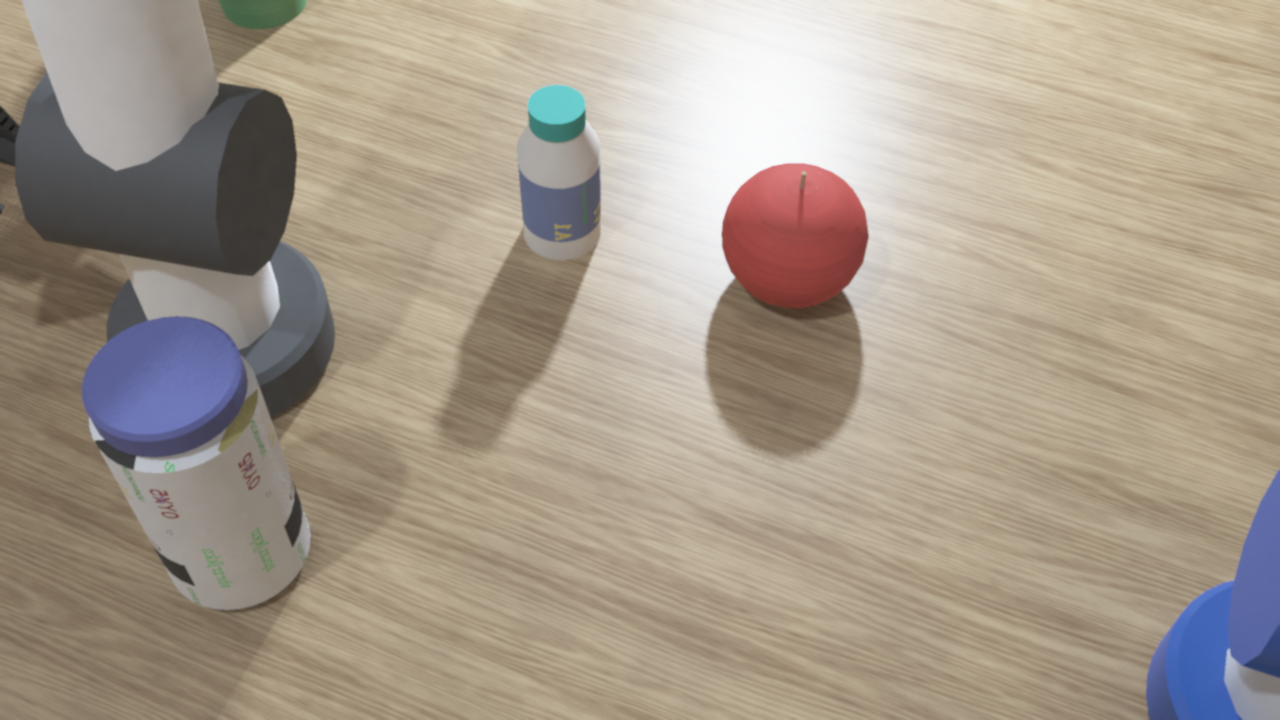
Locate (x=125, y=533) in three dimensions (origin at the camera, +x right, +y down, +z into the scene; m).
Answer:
(-0.248, 0.084, 0.645)

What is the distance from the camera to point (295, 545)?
0.614 meters

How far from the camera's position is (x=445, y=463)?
67.2 cm

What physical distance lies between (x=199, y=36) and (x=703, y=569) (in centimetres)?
32.7

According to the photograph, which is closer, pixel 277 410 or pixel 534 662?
pixel 534 662

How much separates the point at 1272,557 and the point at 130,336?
1.485 feet

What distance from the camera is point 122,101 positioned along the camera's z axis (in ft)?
1.770

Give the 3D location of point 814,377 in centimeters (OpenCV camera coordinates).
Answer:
(9.2, 0.9, 70.8)

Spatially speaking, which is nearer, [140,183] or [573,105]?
[140,183]

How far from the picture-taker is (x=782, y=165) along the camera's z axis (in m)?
0.709

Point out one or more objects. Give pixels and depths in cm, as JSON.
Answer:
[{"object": "bottle", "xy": [559, 175], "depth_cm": 70.2}]

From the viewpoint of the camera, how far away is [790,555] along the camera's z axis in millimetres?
643

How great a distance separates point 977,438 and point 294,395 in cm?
35.0

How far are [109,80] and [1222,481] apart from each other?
1.805ft

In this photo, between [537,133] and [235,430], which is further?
[537,133]

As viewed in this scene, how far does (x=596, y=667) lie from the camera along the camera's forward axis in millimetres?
607

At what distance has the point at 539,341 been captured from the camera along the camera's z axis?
0.720m

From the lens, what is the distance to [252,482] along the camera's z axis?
55.6 cm
